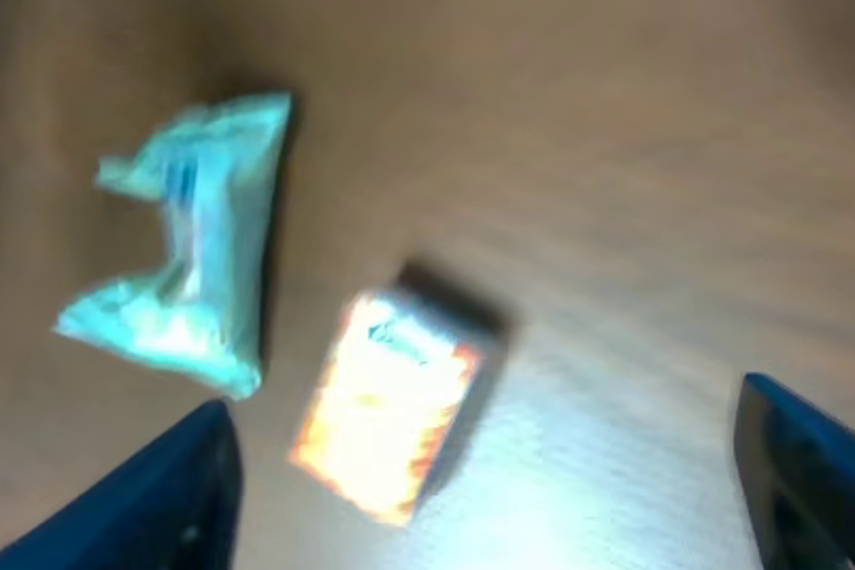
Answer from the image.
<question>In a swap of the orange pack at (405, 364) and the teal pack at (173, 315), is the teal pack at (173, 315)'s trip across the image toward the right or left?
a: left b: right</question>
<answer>b: right</answer>
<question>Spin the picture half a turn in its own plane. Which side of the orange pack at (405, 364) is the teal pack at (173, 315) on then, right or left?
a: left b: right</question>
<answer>b: right</answer>
